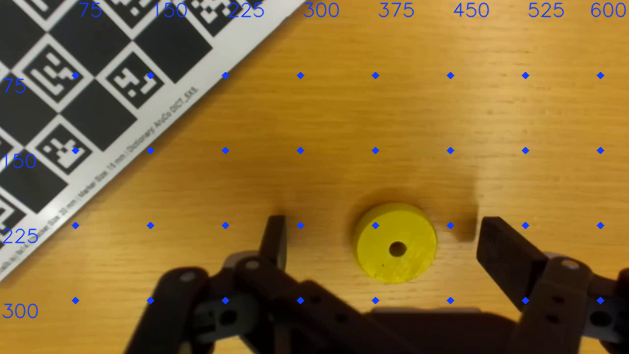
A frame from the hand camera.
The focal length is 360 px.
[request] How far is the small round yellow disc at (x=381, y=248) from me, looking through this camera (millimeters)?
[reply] 156 millimeters
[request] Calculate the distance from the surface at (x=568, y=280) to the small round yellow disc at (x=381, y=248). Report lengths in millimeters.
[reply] 67 millimeters
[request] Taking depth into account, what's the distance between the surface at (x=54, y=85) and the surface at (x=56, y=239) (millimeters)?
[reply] 69 millimeters
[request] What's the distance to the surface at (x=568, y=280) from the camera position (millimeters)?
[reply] 107 millimeters
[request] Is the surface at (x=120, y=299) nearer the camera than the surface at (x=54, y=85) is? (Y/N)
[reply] N
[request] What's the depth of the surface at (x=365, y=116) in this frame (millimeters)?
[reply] 150 millimeters
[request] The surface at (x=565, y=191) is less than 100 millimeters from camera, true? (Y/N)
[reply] N
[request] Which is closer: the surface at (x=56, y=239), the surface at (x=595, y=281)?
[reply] the surface at (x=595, y=281)
